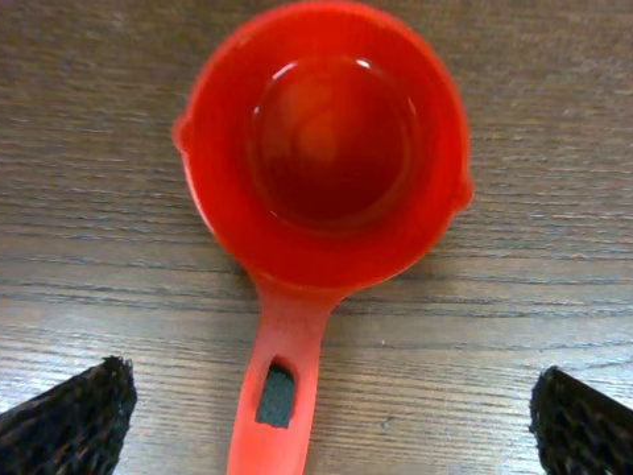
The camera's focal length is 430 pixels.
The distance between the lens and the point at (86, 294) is 13.3 centimeters.
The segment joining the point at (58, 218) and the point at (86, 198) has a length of 1.1 centimeters.
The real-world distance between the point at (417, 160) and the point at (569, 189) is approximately 4.6 centimeters.
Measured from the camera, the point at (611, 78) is 11.1 centimeters away.
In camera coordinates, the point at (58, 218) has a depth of 13.0 centimeters.
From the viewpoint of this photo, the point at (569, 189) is 11.6 centimeters away.
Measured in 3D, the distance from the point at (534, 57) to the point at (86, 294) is 14.6 centimeters.
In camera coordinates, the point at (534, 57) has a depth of 11.2 centimeters.
